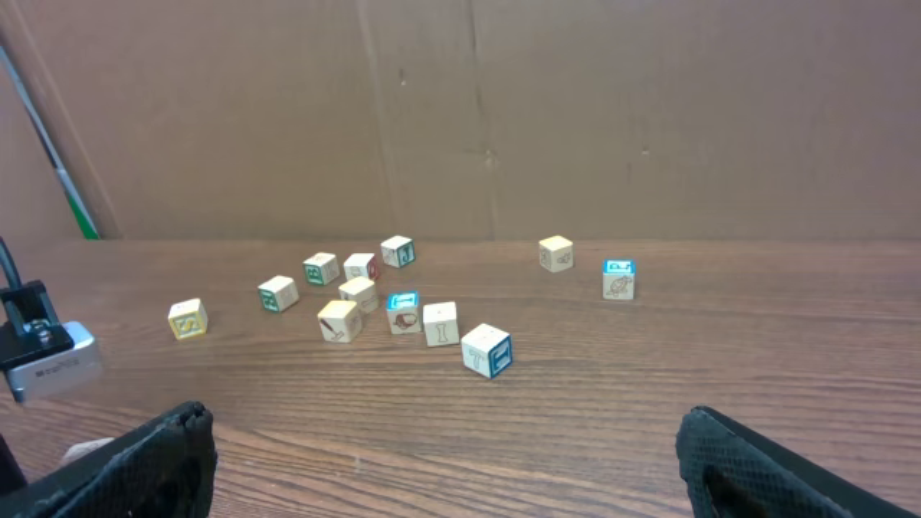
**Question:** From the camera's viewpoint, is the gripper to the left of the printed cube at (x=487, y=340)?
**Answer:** Yes.

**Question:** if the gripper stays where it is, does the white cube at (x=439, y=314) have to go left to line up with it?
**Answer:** No.

